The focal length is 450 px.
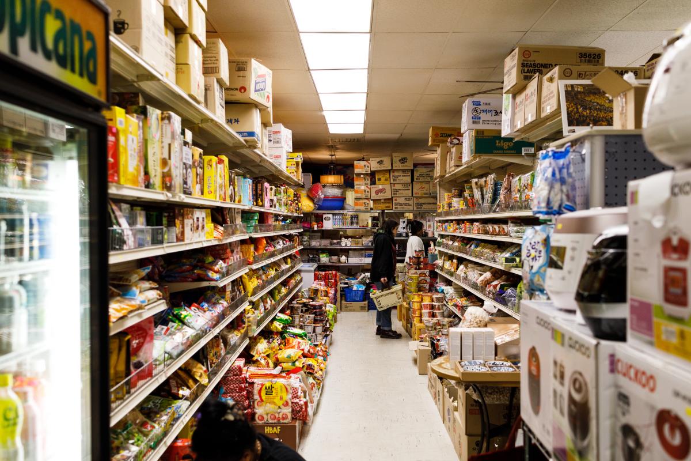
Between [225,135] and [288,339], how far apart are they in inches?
101

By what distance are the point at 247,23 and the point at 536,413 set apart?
3.69m

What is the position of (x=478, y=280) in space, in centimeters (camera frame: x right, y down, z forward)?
(149, 55, 496)

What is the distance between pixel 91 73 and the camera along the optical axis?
116cm

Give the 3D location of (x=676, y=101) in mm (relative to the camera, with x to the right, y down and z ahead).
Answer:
(649, -253, 873)

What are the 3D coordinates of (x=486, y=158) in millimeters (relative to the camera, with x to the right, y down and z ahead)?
(1571, -797, 4953)

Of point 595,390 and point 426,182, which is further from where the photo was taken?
point 426,182

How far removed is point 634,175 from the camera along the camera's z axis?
5.37ft

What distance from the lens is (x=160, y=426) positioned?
7.34 ft

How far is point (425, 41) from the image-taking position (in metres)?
4.21

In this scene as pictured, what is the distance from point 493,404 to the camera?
3.20 meters

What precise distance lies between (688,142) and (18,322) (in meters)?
1.88

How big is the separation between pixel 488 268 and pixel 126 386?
4.44 metres

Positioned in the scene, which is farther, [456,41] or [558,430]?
[456,41]

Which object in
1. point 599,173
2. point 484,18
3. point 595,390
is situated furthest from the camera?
point 484,18

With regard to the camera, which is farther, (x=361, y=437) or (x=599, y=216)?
(x=361, y=437)

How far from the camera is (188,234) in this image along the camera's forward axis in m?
2.65

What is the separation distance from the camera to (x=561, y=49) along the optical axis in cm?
345

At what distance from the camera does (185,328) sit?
2.68m

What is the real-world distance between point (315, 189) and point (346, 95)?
483cm

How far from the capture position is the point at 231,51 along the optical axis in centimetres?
456

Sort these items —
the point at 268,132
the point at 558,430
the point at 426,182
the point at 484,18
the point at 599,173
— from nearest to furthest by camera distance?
the point at 558,430
the point at 599,173
the point at 484,18
the point at 268,132
the point at 426,182

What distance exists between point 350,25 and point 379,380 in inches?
149
